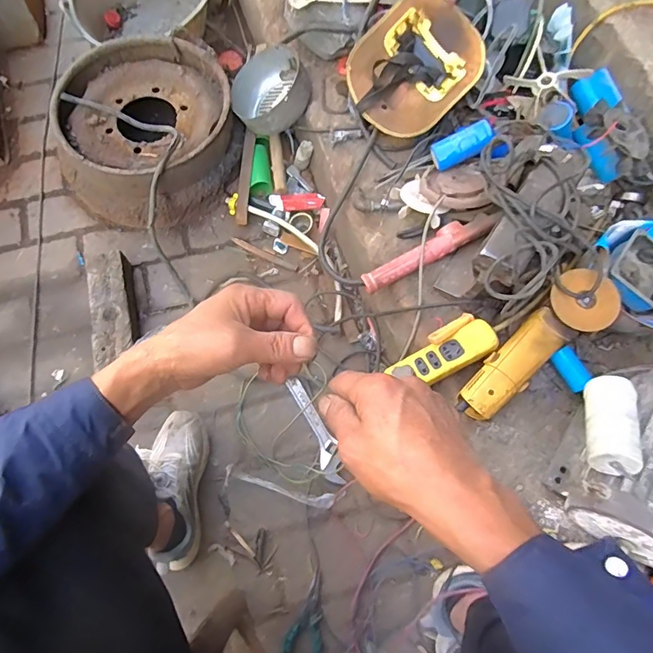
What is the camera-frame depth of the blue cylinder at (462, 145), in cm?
80.1
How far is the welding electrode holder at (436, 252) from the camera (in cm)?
81.0
